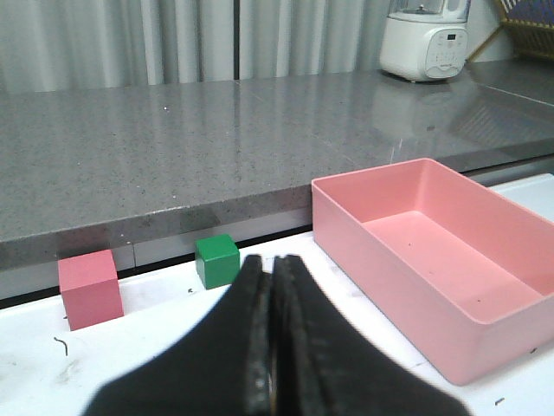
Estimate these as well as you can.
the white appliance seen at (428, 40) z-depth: 45 in
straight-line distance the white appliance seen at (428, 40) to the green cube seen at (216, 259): 36 in
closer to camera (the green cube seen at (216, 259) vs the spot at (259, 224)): the green cube seen at (216, 259)
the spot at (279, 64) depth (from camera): 48 in
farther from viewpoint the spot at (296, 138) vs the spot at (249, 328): the spot at (296, 138)
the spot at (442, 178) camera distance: 28 in
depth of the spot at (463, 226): 27 in
